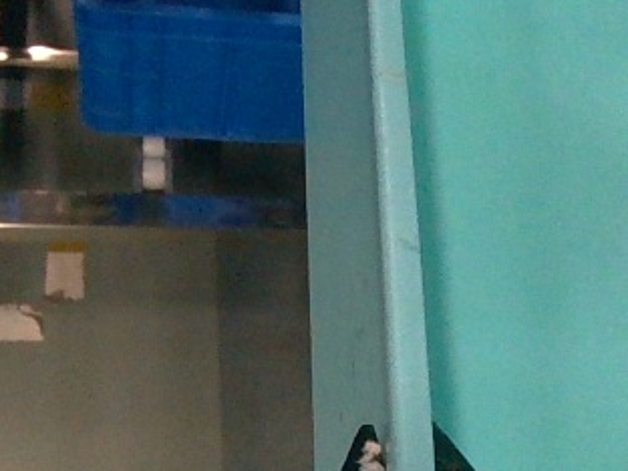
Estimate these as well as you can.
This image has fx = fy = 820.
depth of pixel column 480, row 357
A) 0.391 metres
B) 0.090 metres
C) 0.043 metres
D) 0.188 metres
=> D
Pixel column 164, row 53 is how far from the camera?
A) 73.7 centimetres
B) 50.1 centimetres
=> A
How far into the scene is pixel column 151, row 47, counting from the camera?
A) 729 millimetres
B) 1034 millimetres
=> A
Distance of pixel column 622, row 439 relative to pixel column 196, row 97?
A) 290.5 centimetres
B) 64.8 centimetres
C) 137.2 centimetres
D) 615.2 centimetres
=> B
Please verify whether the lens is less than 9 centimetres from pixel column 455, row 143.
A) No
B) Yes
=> A
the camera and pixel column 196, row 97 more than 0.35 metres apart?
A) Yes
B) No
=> A
